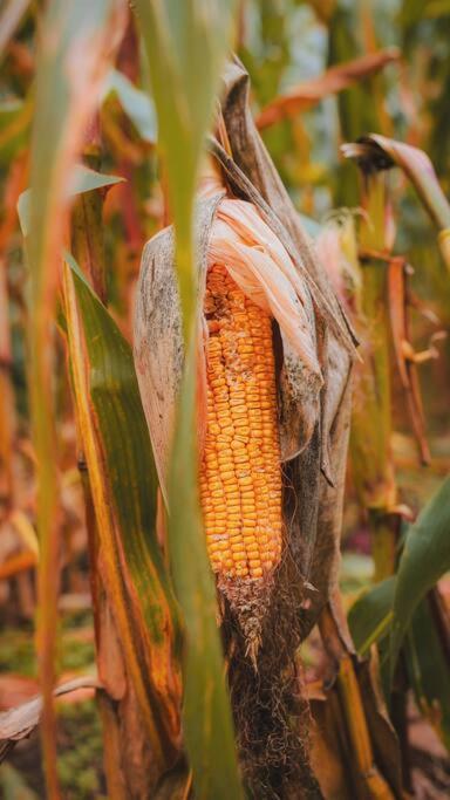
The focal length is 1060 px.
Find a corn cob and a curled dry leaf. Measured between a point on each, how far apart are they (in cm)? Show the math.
Corn cob: at (240, 436), depth ≈ 49.6 cm
Curled dry leaf: at (325, 86), depth ≈ 94.1 cm
Offset across the image ≈ 30.6 cm
Depth offset = 94.1 − 49.6 = 44.5 cm
Distance = √(offset across the image² + depth offset²) = √(30.6² + 44.5²) = 54.0 cm
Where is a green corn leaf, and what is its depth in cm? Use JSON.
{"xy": [127, 508], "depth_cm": 56.6}
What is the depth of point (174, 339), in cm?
49.0
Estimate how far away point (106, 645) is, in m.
0.59
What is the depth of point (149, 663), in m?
0.57
